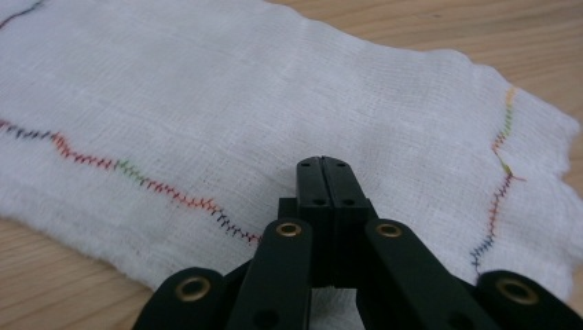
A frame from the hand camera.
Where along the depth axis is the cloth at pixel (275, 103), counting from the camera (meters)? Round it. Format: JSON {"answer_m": 0.14}
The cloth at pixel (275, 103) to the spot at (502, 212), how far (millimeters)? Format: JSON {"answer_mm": 112}
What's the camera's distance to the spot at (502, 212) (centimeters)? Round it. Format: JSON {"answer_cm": 13}
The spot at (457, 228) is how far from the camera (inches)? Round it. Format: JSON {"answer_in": 5}
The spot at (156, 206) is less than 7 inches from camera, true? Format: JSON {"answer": true}
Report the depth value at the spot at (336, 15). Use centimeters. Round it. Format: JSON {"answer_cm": 18}
